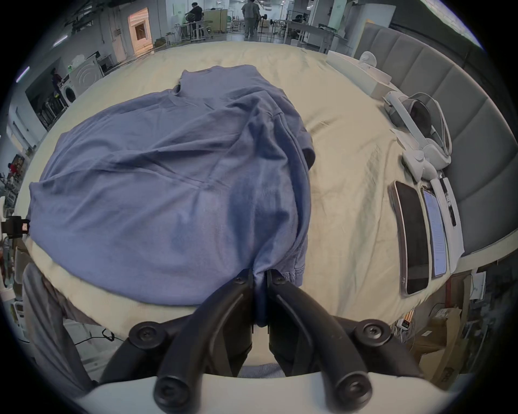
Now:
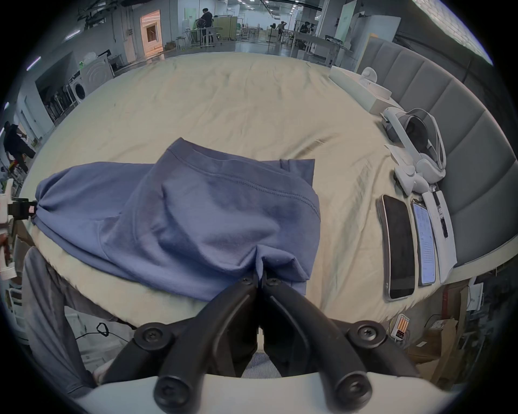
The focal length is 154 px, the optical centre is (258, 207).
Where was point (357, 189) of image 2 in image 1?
[369, 174]
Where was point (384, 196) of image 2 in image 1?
[397, 183]
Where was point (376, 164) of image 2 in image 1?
[385, 148]
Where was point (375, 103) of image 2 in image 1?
[376, 87]
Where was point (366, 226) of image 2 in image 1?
[381, 215]
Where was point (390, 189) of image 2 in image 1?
[400, 175]
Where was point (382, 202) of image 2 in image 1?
[395, 189]
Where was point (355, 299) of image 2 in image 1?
[374, 298]
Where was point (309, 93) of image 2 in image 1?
[307, 77]
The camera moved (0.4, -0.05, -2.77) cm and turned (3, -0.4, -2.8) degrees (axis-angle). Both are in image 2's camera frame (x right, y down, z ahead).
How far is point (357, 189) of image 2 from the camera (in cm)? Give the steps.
Match in image 1: (369, 174)
Lens distortion: too large to triangulate
Depth by eye ≈ 19.7 cm
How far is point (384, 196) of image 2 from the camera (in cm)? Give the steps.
Match in image 1: (397, 183)
Lens distortion: too large to triangulate
Depth by eye ≈ 19.5 cm
